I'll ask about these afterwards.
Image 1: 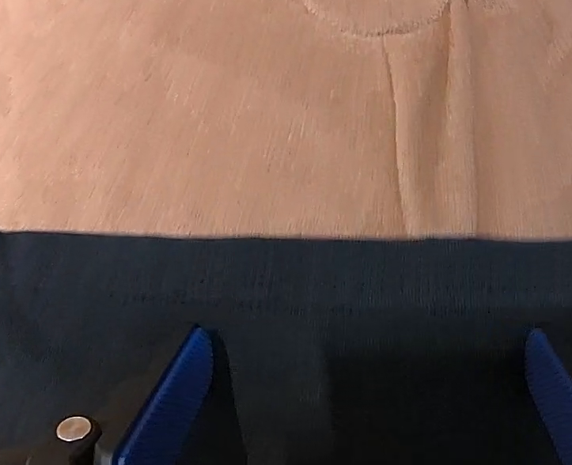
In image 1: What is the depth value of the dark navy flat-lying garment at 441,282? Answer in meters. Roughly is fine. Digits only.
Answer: 0.11
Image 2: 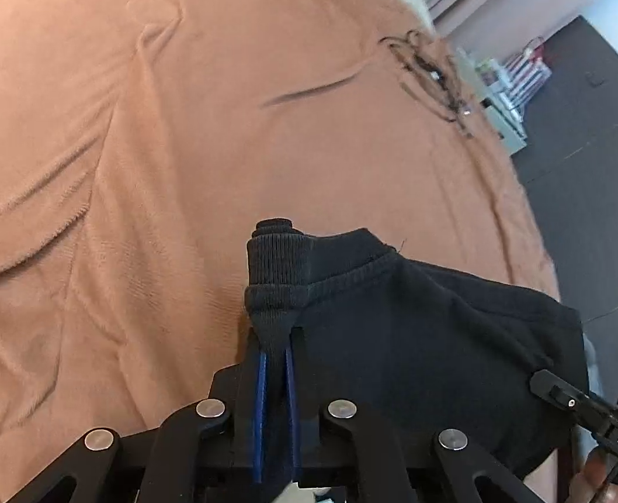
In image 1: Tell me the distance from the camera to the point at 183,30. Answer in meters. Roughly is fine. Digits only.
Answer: 0.15
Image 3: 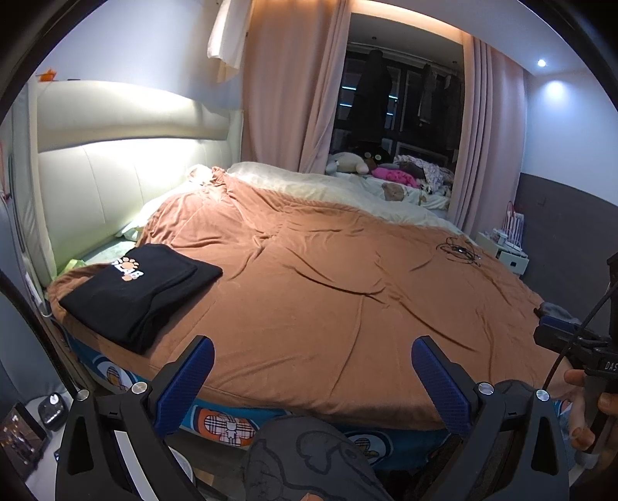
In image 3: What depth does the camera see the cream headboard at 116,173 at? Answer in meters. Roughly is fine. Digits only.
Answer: 0.58
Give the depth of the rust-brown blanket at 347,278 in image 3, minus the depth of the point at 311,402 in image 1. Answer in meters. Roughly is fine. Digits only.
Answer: 0.51
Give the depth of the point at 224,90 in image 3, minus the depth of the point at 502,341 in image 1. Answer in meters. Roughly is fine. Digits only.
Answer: 1.21
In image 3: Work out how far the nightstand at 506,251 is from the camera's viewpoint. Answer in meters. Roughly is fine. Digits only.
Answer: 1.30
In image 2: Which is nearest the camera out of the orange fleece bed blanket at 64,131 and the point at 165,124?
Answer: orange fleece bed blanket at 64,131
